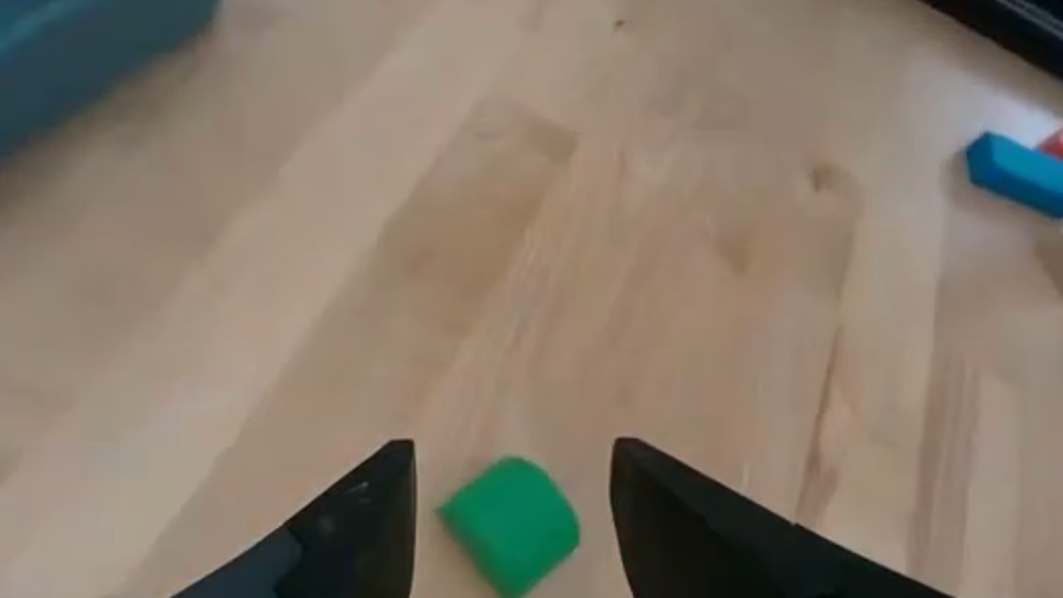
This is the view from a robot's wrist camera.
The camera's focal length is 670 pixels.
Question: To shove the blue block near (1027, 175) toward the middle of the image, which side of it do you press on, right or left?
Answer: right

Question: Is it wrong to say the blue block near (1027, 175) isn't to the right of the green block near (508, 517)?
Answer: yes

Question: Would `dist(the green block near (508, 517)) < dist(the blue block near (1027, 175))` evaluate to true, with dist measured from the camera?
Answer: yes

